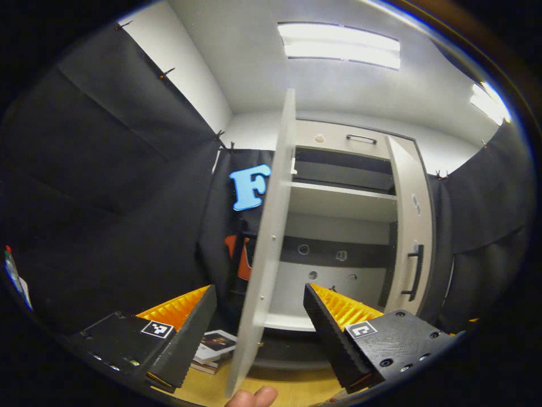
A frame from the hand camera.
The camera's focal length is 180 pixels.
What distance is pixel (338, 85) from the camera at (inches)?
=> approx. 53.7 in
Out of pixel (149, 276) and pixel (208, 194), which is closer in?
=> pixel (149, 276)
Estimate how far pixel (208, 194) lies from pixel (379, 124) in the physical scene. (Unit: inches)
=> approx. 78.3 in
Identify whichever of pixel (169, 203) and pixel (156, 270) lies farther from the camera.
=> pixel (169, 203)
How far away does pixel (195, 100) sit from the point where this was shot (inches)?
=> approx. 50.2 in
